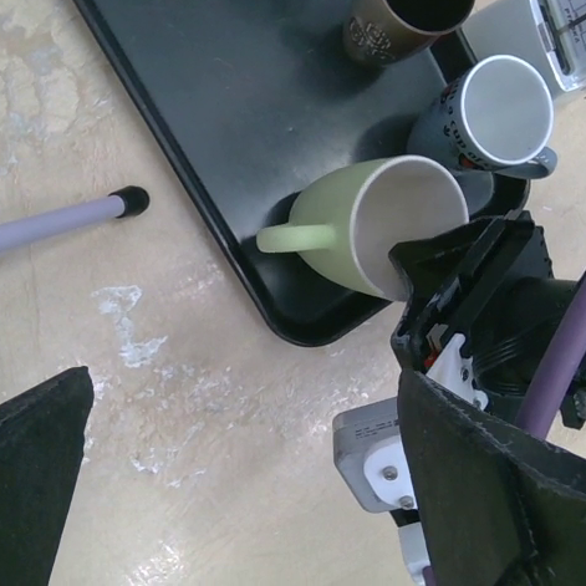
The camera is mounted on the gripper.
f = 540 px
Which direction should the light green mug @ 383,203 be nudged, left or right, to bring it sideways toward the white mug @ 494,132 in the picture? Right.
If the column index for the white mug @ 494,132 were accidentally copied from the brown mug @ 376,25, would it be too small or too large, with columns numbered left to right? Too small.
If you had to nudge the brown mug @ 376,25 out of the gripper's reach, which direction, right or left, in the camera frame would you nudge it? Right.
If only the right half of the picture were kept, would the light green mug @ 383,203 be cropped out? No.
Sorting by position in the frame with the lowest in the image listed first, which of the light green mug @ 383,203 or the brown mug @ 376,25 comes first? The light green mug.
